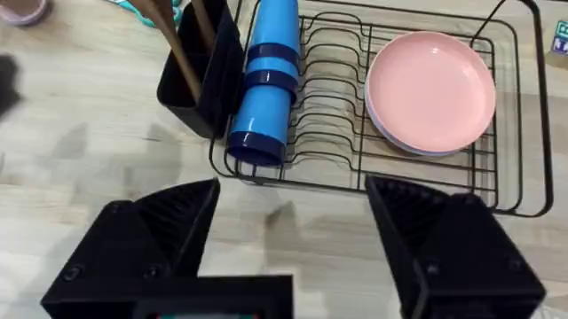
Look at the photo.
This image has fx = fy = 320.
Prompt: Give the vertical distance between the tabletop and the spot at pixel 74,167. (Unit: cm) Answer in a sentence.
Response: Measured up from the tabletop, the spot at pixel 74,167 is at 0.0 cm.

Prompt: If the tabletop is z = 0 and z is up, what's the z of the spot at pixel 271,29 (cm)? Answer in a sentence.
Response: Measured up from the tabletop, the spot at pixel 271,29 is at 9.4 cm.

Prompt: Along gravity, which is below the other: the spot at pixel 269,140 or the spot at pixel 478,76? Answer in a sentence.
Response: Of the spot at pixel 269,140 and the spot at pixel 478,76, the spot at pixel 478,76 is lower.

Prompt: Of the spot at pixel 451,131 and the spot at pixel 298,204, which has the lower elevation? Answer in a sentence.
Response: Of the spot at pixel 451,131 and the spot at pixel 298,204, the spot at pixel 298,204 is lower.

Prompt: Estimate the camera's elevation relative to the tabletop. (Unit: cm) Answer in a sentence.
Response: The lens's height over the tabletop is 46.8 cm.

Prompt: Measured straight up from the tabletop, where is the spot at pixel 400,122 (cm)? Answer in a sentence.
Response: Relative to the tabletop, the height of the spot at pixel 400,122 is 4.2 cm.

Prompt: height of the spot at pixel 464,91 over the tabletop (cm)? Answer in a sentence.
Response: The spot at pixel 464,91 is 4.0 cm above the tabletop.

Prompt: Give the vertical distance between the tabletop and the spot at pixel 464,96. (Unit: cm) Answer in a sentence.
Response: Relative to the tabletop, the height of the spot at pixel 464,96 is 4.0 cm.

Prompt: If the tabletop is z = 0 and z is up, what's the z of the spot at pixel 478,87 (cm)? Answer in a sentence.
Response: The spot at pixel 478,87 is 4.7 cm above the tabletop.

